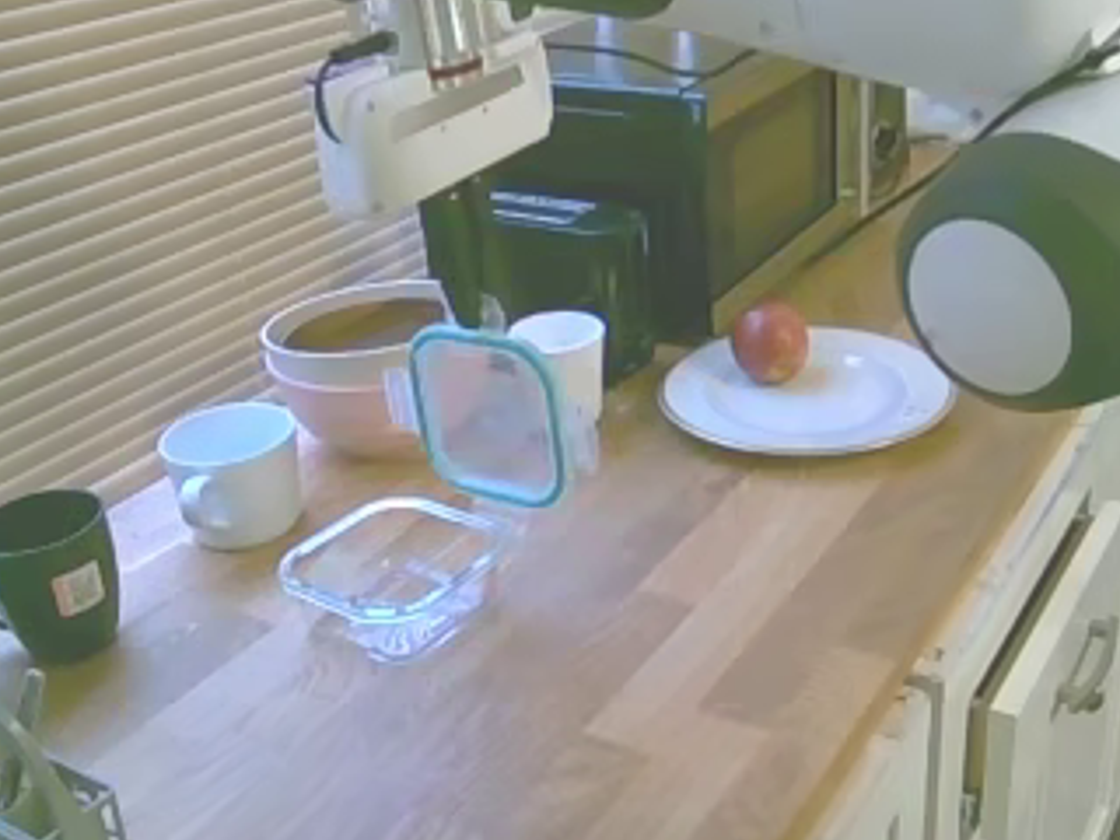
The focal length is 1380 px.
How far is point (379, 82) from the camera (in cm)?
77.8
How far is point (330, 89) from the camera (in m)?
0.765
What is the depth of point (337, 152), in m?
0.777
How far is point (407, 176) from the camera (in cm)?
80.7
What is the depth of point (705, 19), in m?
0.584
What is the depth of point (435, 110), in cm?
82.5
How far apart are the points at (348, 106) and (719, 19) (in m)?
0.266
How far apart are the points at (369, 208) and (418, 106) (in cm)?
7.2
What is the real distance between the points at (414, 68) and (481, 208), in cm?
10.9
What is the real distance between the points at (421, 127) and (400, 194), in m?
0.043
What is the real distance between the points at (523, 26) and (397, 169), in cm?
14.4
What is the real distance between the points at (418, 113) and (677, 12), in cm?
27.1
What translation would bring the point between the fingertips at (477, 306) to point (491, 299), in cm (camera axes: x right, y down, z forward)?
1.0, -0.4, -0.6
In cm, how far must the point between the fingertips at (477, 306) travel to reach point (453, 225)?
6.6
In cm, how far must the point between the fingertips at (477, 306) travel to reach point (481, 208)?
6.6
